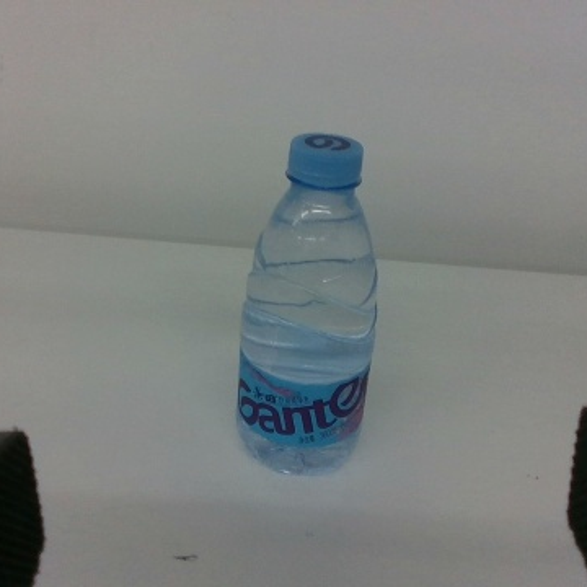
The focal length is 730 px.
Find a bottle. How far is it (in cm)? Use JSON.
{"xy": [308, 308], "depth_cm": 32.9}
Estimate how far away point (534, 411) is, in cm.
44.8
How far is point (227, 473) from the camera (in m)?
0.380
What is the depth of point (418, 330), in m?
0.521
